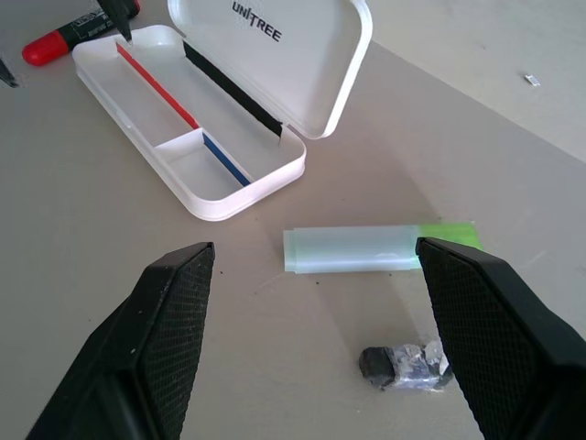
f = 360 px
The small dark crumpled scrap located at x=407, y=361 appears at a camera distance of 15.7 cm.
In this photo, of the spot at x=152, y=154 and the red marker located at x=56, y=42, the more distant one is the red marker located at x=56, y=42.
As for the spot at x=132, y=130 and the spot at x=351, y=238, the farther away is the spot at x=132, y=130.
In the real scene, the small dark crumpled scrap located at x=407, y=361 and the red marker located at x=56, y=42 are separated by 33.6 cm, point to point.
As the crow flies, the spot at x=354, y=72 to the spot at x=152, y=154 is 12.9 cm.
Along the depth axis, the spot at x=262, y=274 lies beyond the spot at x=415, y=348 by 3.6 cm.
